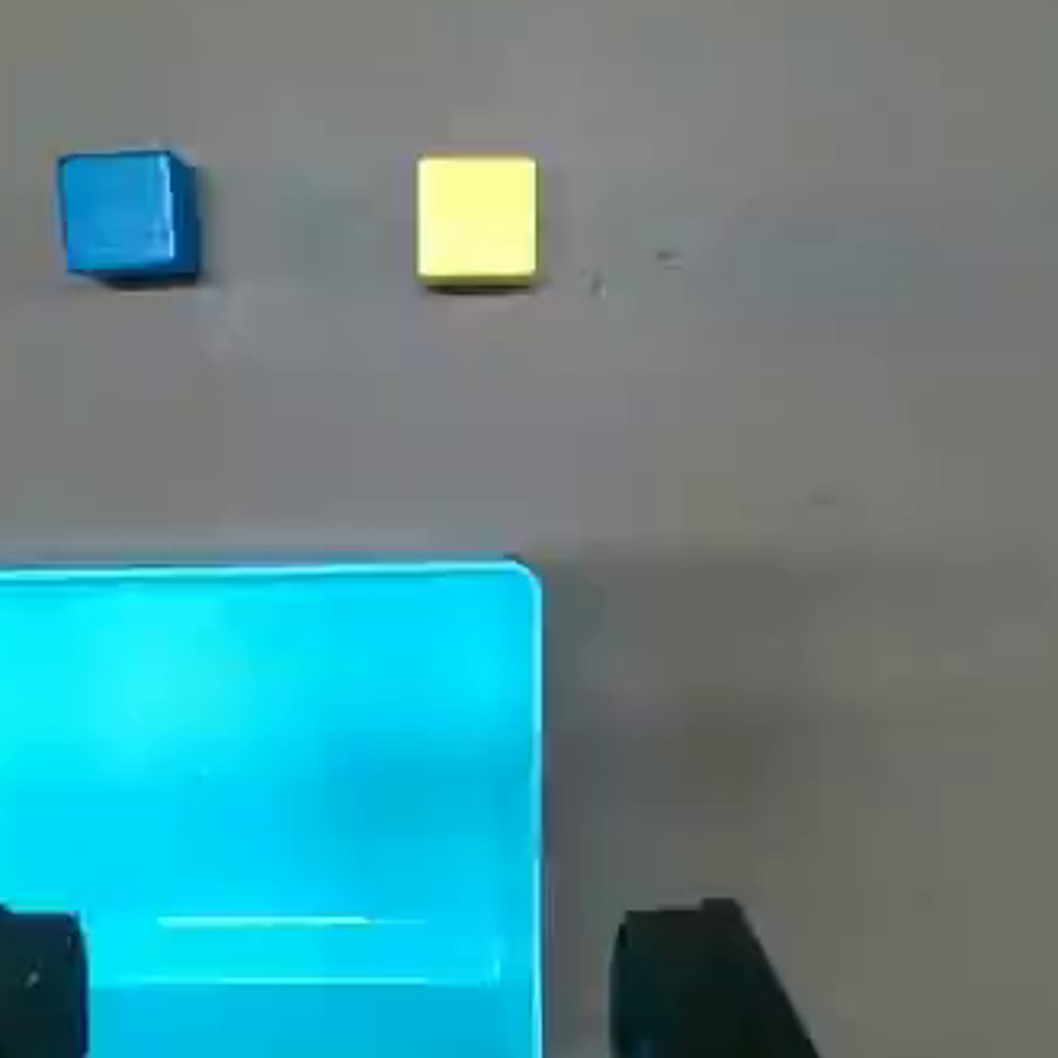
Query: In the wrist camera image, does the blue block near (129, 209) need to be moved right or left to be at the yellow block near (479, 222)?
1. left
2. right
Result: 2
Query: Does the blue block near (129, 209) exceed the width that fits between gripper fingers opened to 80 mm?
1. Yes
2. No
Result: 2
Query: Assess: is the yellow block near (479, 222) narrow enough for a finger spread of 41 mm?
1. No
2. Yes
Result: 1
